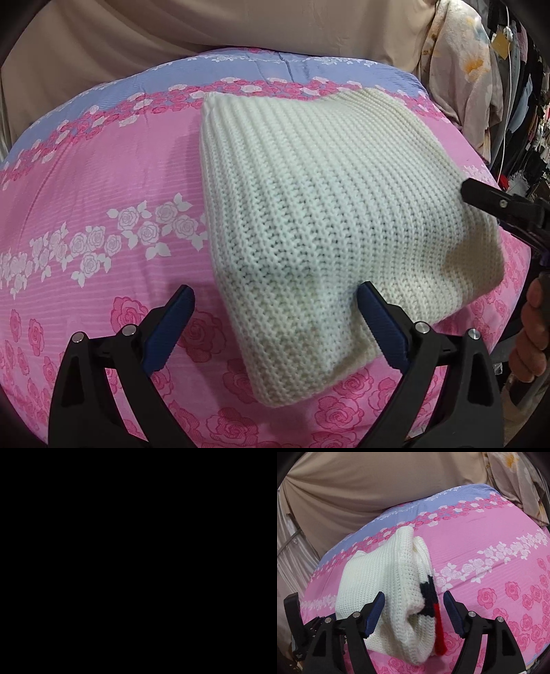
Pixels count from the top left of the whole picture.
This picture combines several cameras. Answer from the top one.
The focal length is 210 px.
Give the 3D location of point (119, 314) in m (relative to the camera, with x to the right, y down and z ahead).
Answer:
(-0.114, 0.065, 0.116)

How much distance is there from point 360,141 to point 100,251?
0.23 metres

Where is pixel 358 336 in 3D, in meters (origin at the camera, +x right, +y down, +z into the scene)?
(0.049, 0.063, 0.102)

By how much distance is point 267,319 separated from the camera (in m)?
0.09

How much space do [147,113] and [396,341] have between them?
0.39m

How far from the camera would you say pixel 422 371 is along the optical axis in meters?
0.04

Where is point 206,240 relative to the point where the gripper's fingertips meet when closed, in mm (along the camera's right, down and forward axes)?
(-52, -24, 29)

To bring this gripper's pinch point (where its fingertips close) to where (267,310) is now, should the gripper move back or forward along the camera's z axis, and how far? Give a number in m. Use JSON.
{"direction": "back", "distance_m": 0.037}

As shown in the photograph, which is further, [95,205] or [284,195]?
[95,205]

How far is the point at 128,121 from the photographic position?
0.813 ft

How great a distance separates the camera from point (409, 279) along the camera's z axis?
11.4 cm

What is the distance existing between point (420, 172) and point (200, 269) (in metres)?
0.17

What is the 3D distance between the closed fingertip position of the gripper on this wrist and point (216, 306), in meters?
0.04

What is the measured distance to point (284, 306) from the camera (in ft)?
0.31

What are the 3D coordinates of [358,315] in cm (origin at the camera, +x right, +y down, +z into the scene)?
(4.9, 5.1, 10.6)

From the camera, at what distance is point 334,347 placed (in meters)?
0.10

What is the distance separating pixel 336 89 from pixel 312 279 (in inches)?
16.25

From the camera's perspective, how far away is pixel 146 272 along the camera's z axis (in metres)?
0.14

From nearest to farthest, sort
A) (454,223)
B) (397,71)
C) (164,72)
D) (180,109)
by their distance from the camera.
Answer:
(454,223) → (180,109) → (164,72) → (397,71)

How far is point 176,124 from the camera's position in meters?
0.24

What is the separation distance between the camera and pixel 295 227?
9.9 cm

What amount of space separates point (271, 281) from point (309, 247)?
0.02m

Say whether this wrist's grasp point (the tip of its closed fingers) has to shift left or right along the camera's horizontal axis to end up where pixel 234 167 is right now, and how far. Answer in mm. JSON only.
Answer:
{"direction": "left", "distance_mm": 23}

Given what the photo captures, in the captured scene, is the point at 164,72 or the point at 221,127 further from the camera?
the point at 164,72

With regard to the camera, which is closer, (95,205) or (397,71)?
(95,205)

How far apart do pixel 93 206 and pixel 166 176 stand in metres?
0.09

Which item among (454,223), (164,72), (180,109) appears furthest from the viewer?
(164,72)
